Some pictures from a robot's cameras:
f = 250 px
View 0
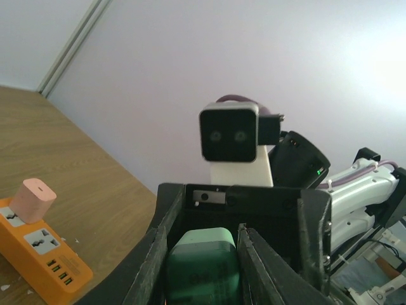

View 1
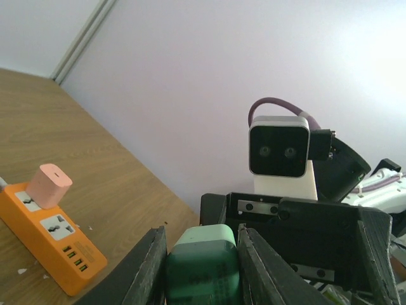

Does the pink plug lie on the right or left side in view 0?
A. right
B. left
B.
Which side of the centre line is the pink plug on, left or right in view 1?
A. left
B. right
A.
